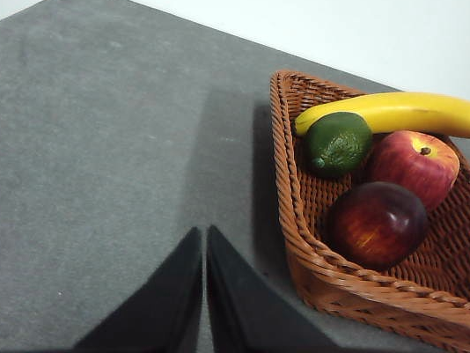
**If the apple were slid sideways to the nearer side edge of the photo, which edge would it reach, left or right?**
right

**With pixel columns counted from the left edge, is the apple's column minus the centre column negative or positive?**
positive

